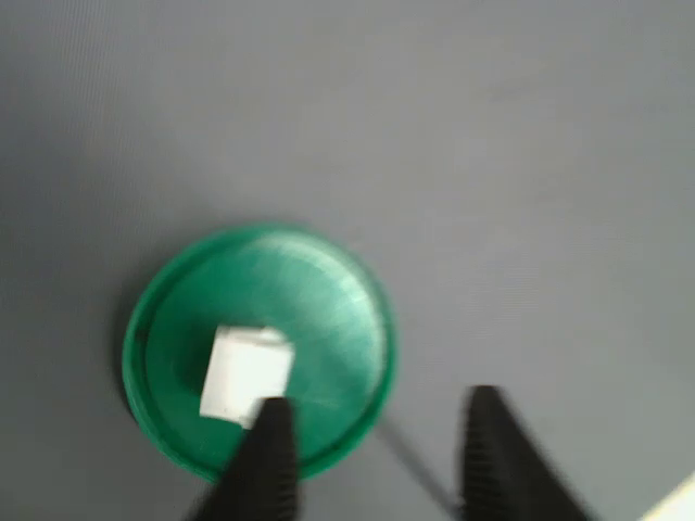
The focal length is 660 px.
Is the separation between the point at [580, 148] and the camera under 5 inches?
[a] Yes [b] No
b
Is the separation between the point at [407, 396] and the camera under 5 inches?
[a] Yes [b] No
b
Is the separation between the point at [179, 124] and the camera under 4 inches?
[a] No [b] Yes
a
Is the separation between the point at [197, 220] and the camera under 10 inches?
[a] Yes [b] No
a
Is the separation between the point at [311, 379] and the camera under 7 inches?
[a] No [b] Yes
a
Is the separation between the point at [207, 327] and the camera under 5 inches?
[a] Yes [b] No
b
